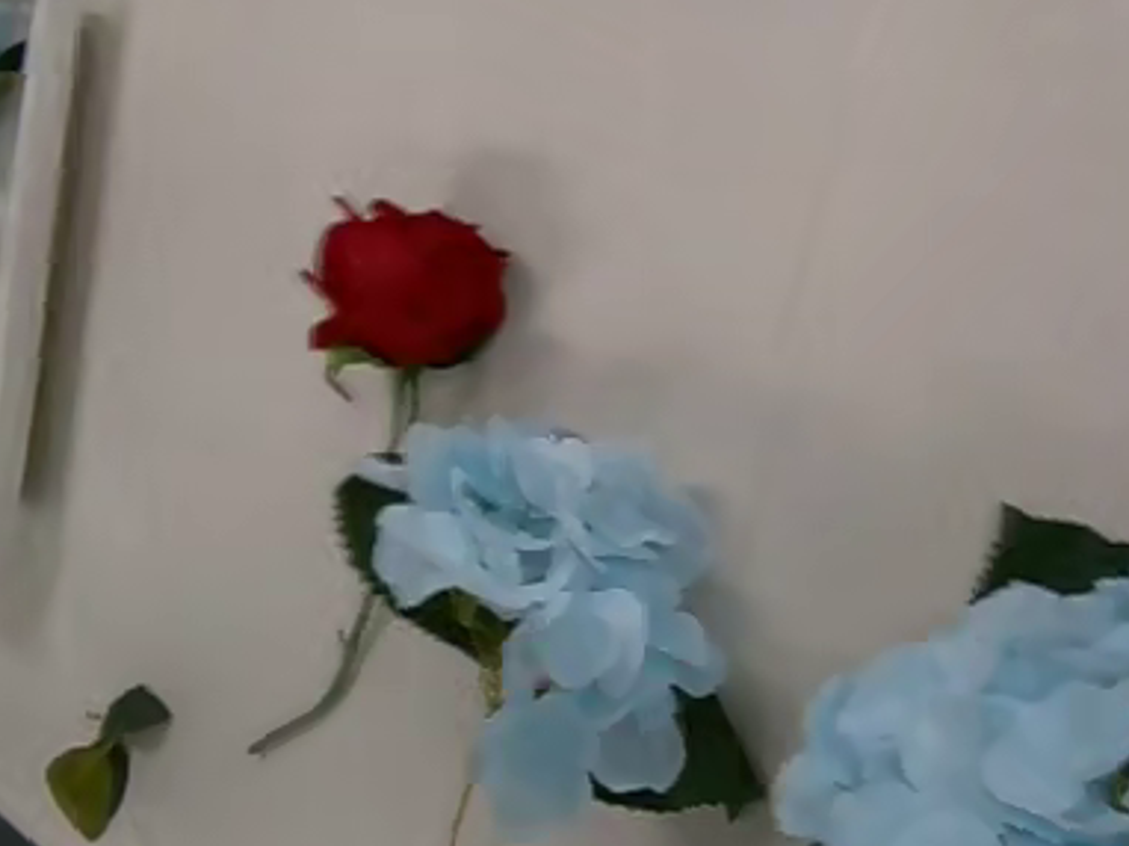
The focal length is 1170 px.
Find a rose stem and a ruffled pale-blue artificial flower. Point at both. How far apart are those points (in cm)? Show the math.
Rose stem: pixel (350, 669), depth ~ 55.8 cm
Ruffled pale-blue artificial flower: pixel (595, 569), depth ~ 39.0 cm
Difference in the image plane ~ 13.9 cm
Depth difference = 55.8 - 39.0 = 16.8 cm
Distance = sqrt(difference in the image plane**2 + depth difference**2) = sqrt(13.9**2 + 16.8**2) = 21.8 cm
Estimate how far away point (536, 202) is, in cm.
48.2
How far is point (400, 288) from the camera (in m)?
0.452
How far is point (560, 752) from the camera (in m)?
0.381
